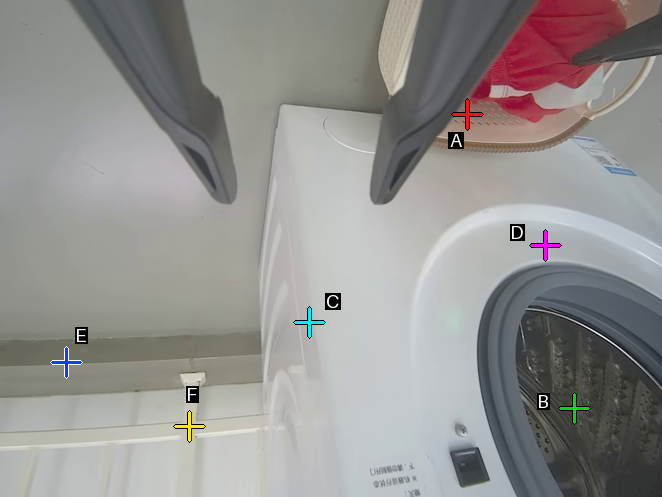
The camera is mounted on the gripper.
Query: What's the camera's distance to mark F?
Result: 81.0 centimetres
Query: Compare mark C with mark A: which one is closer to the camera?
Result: mark C
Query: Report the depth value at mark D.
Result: 39.1 centimetres
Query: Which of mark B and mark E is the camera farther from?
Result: mark E
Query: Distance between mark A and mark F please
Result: 89.8 centimetres
